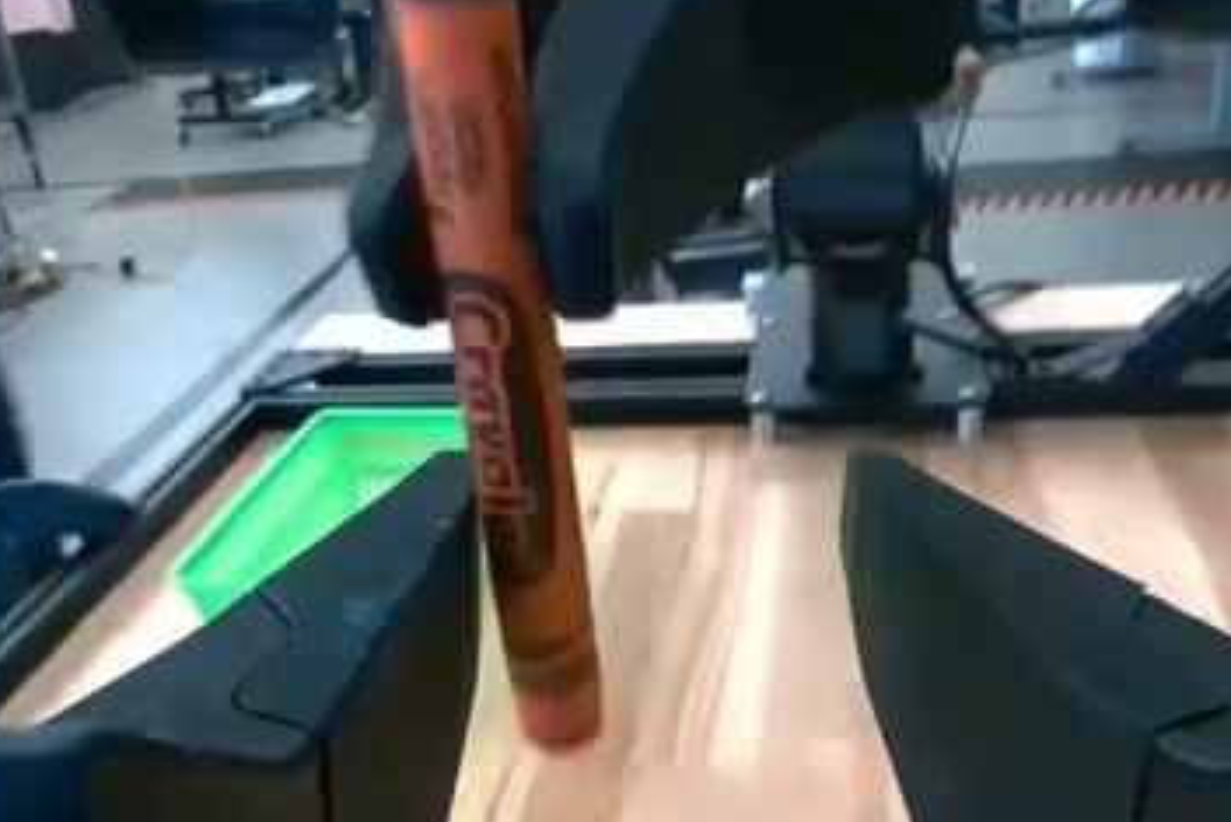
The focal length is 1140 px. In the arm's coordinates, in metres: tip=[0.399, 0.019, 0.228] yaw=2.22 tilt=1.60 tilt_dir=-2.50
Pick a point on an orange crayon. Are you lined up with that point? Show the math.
Orange crayon: at (473, 232)
Going straight down, the gripper lands at: (679, 511)
Error right in the picture ≈ -0.013 m
Error up in the picture ≈ -0.018 m, ignoring height (the point only appears above the landing spot because of the viewpoint)
Picture right, in the arm's axes = (cos(yaw), sin(yaw)) = (cos(2.22), sin(2.22)) = (-0.605, 0.797)
Picture up, in the arm's axes = (-sin(yaw), cos(yaw)) = (-0.797, -0.605)
Move = error right * picture right + error up * picture up = -0.013 * (-0.605, 0.797) + (-0.018) * (-0.797, -0.605) = (0.022, 0.001) m
Goal = tip + move = (0.399, 0.019) + (0.022, 0.001) = (0.421, 0.020) m
Distance to move = sqrt(0.022^2 + 0.001^2) = 0.022 m
Lined up (within 0.02 m)? 0.022 >= 0.02, so no
